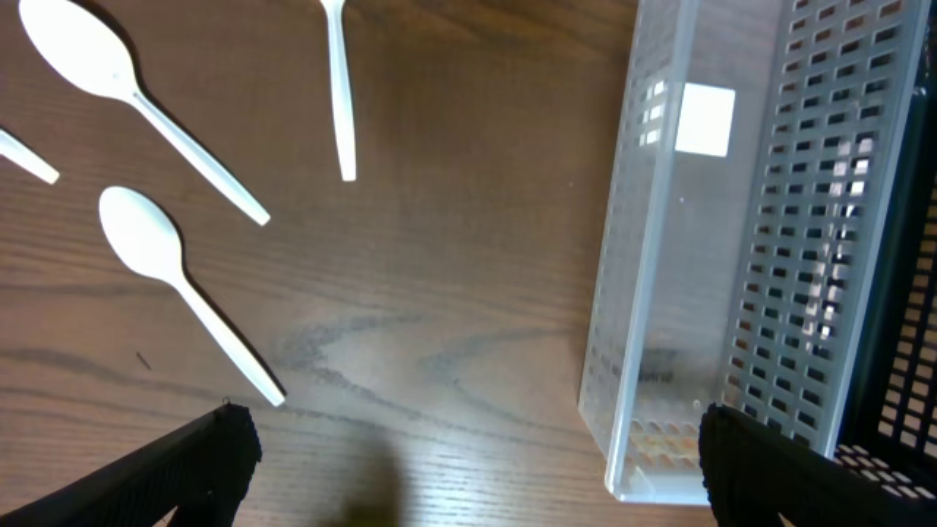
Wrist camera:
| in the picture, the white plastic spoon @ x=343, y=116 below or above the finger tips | Above |
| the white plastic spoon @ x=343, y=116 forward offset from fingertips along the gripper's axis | 9 inches |
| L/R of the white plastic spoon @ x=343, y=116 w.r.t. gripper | Left |
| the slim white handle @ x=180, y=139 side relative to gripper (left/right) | Left |
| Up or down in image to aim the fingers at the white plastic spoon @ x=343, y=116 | Up |
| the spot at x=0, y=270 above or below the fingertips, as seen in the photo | Above |
